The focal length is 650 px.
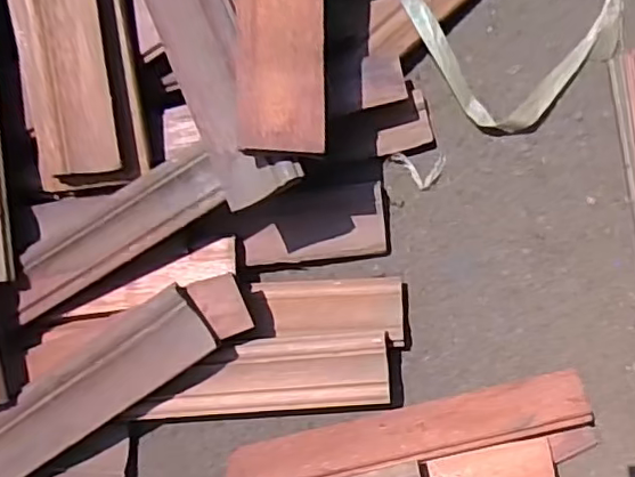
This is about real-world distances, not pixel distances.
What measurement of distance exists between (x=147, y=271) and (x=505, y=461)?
0.359m

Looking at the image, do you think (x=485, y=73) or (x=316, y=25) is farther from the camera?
(x=485, y=73)

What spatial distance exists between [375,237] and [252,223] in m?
0.111

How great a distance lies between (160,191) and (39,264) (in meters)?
0.123

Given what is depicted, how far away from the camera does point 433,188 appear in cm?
59.7

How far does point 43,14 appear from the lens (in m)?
0.570

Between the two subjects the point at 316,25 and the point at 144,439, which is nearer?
the point at 316,25

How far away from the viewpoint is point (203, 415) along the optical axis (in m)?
0.570

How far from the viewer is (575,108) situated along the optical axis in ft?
1.924

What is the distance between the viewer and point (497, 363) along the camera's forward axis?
0.558 metres

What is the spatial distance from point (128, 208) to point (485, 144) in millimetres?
315

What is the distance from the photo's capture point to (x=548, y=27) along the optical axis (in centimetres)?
61.5

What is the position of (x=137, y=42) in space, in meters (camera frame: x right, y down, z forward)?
(-0.145, -0.156, 0.592)

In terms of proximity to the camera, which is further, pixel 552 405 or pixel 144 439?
pixel 144 439

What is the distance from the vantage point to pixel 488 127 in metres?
0.600

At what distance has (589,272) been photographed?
557 mm

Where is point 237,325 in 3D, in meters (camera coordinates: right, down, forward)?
(-0.065, 0.077, 0.553)

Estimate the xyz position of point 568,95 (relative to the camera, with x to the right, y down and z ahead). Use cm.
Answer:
(22.8, -12.5, 59.0)

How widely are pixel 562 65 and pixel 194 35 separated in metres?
0.315

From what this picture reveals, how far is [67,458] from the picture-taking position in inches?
22.96

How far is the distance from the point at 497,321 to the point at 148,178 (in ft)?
1.057
